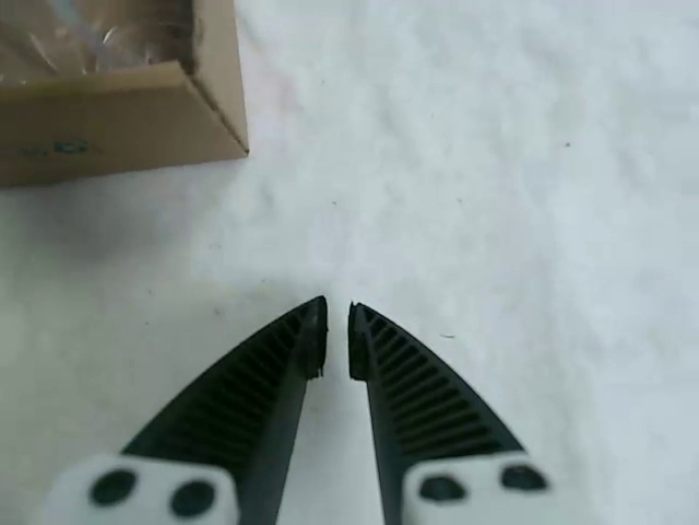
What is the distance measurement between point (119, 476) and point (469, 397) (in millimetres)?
64

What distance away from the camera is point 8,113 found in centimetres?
11.3

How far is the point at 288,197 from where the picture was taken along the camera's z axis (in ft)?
0.562

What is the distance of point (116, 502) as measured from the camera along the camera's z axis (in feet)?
0.239

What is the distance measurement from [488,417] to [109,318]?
0.131m

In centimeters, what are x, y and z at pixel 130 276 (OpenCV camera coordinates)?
(-7.8, 0.4, 16.8)

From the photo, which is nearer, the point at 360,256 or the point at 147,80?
the point at 147,80

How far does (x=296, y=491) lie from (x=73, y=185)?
0.128 m

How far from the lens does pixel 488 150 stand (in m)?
0.173

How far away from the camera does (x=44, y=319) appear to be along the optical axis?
16.7 centimetres

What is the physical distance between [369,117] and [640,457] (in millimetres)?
145

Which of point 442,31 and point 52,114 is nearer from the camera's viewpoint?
point 52,114

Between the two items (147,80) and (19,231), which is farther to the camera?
(19,231)

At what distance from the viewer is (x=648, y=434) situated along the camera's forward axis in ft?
0.532

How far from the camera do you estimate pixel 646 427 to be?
0.162m

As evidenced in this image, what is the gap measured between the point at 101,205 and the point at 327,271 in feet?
0.268

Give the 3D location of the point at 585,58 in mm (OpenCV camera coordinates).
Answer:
(81, -73, 176)

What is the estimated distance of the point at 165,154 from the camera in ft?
0.516

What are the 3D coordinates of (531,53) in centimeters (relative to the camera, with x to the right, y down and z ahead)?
(6.1, -7.5, 17.7)

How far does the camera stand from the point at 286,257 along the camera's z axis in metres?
0.169

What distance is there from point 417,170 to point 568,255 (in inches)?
2.33
